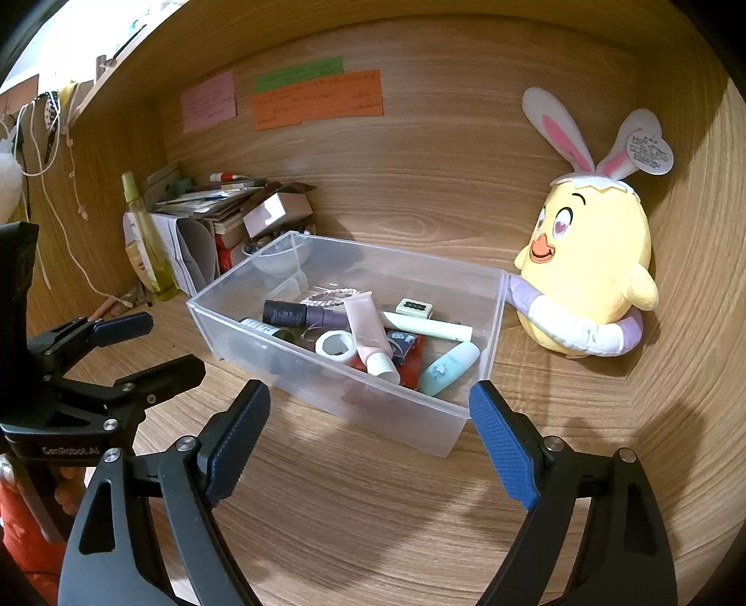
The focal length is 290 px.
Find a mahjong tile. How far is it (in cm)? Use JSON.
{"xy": [414, 306], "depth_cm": 29.8}
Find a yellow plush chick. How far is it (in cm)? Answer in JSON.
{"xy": [592, 261], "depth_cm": 17.3}
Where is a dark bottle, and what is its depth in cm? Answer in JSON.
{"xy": [287, 313], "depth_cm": 27.5}
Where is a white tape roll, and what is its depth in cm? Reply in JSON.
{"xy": [335, 346], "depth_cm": 25.6}
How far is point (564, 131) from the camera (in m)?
0.200
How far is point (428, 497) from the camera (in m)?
0.164
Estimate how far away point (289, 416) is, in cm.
22.7
